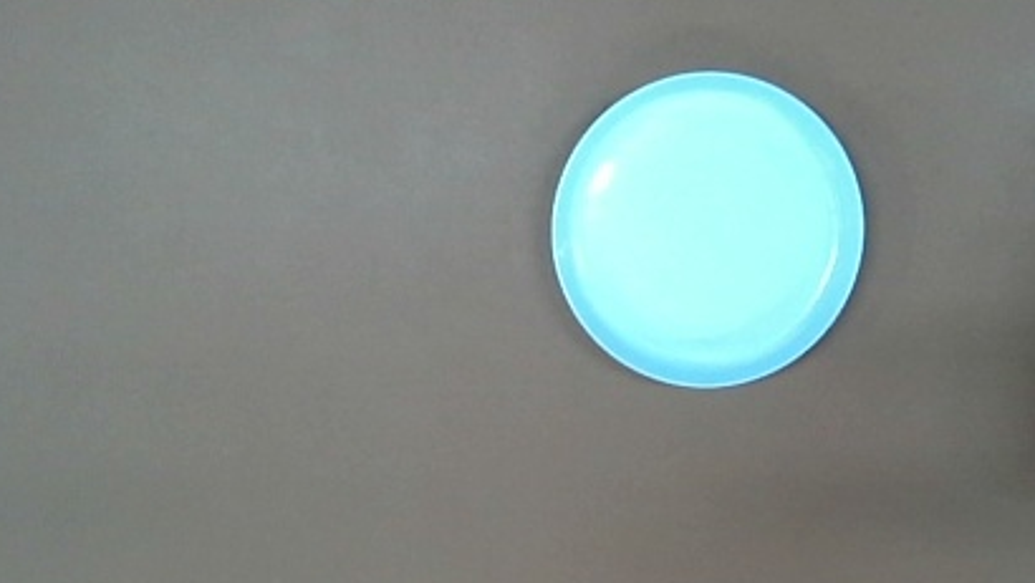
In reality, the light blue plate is 18.4 cm wide.
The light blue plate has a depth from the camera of 58.8 cm.
